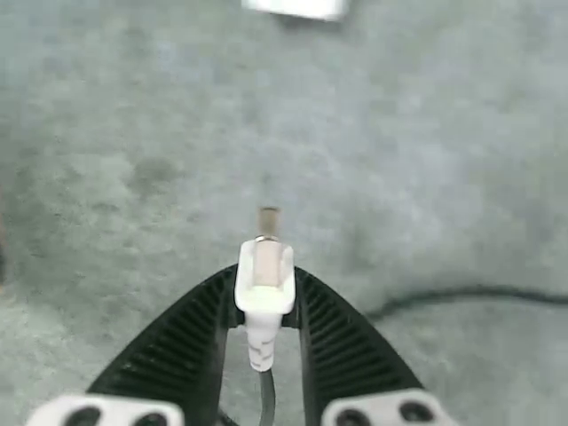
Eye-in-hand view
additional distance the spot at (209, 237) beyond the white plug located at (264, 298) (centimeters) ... 8.5
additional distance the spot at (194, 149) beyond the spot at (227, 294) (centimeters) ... 6.5
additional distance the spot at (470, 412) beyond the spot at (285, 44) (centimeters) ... 8.0
